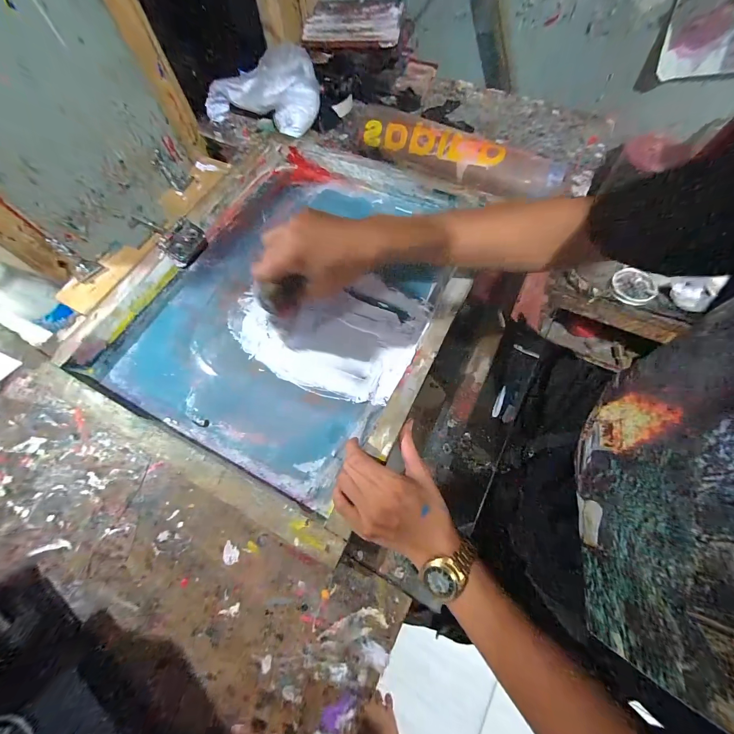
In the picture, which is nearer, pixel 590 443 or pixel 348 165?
pixel 590 443

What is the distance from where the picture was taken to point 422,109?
632 millimetres

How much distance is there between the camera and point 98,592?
32.7cm

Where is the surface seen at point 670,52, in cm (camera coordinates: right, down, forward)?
(60.5, -62.6, 61.4)

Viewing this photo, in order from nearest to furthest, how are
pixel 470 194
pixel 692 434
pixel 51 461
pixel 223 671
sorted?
pixel 692 434 → pixel 223 671 → pixel 51 461 → pixel 470 194

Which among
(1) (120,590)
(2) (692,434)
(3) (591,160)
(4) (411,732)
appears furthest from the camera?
(4) (411,732)

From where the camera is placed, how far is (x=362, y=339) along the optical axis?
43.1cm

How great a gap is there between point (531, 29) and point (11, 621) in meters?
1.29

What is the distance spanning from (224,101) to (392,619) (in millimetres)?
906

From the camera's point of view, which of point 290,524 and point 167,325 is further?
point 167,325

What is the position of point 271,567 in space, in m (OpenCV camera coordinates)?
(-0.103, 0.217, 0.335)

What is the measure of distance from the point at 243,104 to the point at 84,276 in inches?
17.92

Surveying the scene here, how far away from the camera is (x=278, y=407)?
404 mm

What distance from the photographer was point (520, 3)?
666mm

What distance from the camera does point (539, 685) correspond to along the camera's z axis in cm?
24.7

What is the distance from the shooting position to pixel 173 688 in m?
0.29

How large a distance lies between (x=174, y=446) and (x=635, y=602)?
0.43 metres

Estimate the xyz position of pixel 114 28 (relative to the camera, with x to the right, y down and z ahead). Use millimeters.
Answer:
(-374, -501, 456)

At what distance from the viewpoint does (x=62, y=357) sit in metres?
0.40

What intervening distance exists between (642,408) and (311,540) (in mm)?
334

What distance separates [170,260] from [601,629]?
2.096 ft

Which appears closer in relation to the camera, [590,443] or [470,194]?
[590,443]

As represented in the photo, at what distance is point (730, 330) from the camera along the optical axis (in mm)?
217
